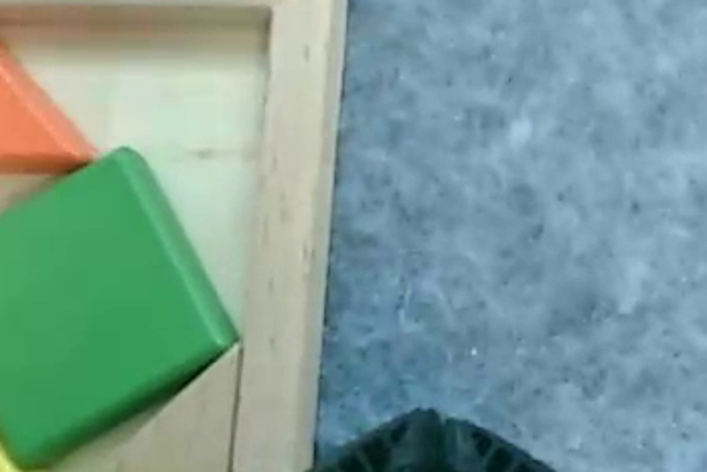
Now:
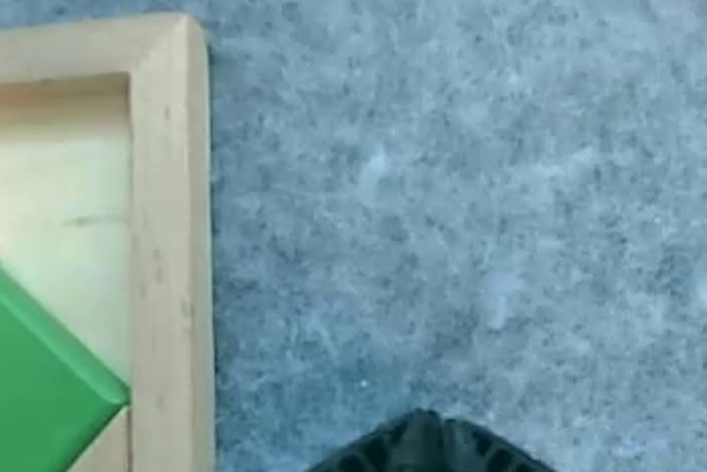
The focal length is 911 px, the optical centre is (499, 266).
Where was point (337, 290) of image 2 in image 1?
[456, 254]
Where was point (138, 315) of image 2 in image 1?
[260, 255]
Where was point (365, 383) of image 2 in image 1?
[475, 352]
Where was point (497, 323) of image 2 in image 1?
[623, 306]
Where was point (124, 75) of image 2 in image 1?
[266, 11]
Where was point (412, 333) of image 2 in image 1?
[529, 307]
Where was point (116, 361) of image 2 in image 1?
[228, 299]
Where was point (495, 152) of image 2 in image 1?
[634, 133]
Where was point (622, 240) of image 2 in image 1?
out of view
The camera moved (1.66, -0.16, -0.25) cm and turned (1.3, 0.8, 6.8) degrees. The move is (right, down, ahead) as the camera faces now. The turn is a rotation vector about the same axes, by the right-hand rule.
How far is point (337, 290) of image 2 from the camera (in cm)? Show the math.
In image 1: (456, 254)
Lens distortion: small
Corrected for the turn = (456, 254) rotated by (-1.3, -0.8, -6.8) degrees = (443, 281)
Parallax in x = 443 − 337 = 106 px
Pixels from centre = 443 − 499 = -56 px
Depth = (focal length × move right − pixels from centre × move ahead) ÷ parallax = (911 × 1.66 − (-56) × (-0.25)) ÷ 106 = (1512.26 − 14) ÷ 106 = 1498.26 ÷ 106 = 14.1 cm
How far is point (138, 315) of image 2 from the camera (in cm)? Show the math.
In image 1: (260, 255)
Lens distortion: small
Corrected for the turn = (260, 255) rotated by (-1.3, -0.8, -6.8) degrees = (248, 305)
Parallax in x = 248 − 138 = 110 px
Pixels from centre = 248 − 499 = -251 px
Depth = (focal length × move right − pixels from centre × move ahead) ÷ parallax = (911 × 1.66 − (-251) × (-0.25)) ÷ 110 = (1512.26 − 62.75) ÷ 110 = 1449.51 ÷ 110 = 13.2 cm
